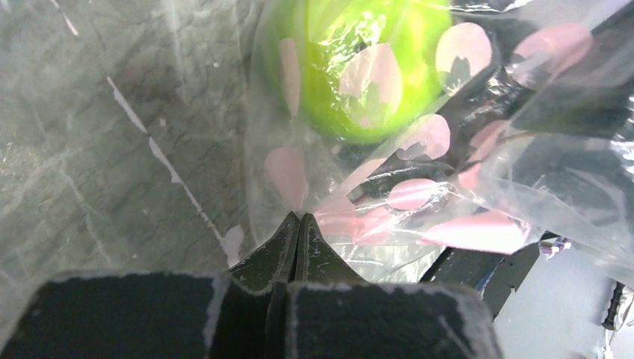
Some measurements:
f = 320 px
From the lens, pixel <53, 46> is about 0.12 m away.
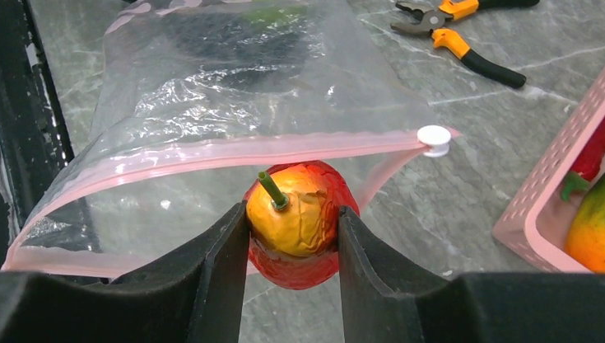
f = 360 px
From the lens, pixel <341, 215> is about 0.13 m away.
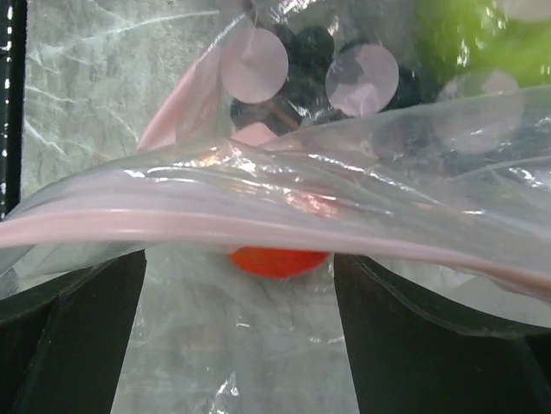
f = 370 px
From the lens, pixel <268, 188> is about 0.14 m away.
